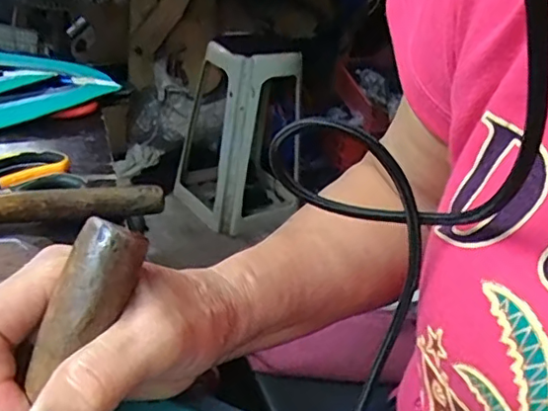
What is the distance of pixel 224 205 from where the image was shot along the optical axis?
1.755 metres

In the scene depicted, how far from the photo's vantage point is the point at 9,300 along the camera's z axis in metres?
0.191

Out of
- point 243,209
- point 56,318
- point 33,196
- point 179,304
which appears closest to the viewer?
point 56,318

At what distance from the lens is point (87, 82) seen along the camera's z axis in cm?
62.7

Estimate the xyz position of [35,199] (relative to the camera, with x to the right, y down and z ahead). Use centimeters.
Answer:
(-16.1, -0.4, 38.4)

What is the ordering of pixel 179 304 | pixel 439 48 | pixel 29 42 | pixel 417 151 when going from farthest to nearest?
1. pixel 29 42
2. pixel 417 151
3. pixel 439 48
4. pixel 179 304

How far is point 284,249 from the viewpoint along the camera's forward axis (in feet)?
0.998

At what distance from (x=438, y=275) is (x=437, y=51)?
108mm

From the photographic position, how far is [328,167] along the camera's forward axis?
2.134 m

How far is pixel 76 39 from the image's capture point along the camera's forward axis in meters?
1.408

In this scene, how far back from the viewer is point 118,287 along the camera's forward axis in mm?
198

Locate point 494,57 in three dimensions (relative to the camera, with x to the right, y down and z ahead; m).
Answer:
(0.085, -0.057, 0.225)

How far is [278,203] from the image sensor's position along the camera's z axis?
1.981m

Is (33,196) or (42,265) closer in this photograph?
(42,265)

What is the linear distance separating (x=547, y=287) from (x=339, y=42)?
80.21 inches

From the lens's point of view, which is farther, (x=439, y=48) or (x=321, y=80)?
(x=321, y=80)

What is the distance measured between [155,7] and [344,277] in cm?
170.0

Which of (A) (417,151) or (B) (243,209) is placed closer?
(A) (417,151)

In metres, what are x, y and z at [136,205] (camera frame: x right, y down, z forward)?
(-0.101, 0.000, 0.422)

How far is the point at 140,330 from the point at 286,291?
4.10 inches

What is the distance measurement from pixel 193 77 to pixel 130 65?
0.715ft

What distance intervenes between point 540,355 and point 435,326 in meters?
0.051

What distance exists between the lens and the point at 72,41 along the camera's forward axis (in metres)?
1.412
